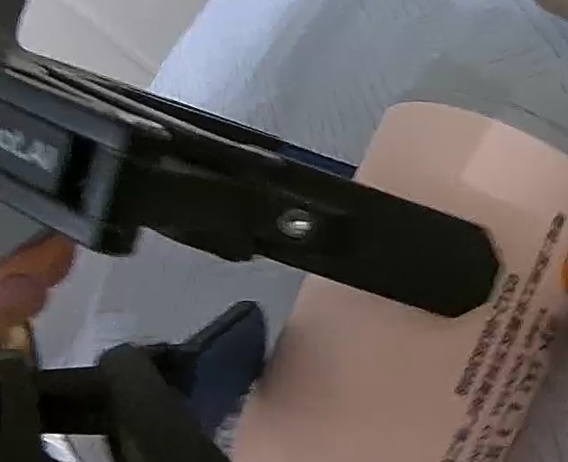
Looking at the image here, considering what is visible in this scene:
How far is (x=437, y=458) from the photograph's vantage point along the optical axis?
0.398 ft

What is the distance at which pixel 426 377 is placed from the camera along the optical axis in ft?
0.39

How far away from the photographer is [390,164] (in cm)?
12.8

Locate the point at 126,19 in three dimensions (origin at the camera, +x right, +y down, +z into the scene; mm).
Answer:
(-321, -404, 1231)

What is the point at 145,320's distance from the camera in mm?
296

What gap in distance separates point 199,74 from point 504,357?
0.29 m

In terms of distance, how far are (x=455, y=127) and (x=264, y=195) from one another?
4.2 cm

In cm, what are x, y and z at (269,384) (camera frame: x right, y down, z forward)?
(-0.4, 3.1, 13.1)

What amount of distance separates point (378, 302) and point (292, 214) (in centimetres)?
2.3

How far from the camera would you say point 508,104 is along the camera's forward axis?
0.664 feet

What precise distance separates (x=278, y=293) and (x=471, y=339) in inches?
5.03

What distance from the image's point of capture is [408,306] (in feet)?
0.39

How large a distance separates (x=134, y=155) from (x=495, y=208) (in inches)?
2.73

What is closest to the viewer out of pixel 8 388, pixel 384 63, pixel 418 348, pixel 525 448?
pixel 8 388

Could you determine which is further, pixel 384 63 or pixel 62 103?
pixel 384 63

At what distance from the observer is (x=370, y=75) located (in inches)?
10.24

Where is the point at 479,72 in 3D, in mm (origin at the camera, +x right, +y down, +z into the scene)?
(67, -55, 218)

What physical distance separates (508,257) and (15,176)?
9.1 cm

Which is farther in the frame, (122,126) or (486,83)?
(486,83)

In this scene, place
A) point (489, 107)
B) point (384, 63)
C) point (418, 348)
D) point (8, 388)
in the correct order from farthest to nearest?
point (384, 63) → point (489, 107) → point (418, 348) → point (8, 388)

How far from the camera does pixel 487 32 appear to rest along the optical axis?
22.3 centimetres

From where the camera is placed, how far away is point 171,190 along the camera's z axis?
10.1 centimetres

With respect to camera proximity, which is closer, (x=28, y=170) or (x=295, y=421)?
(x=28, y=170)
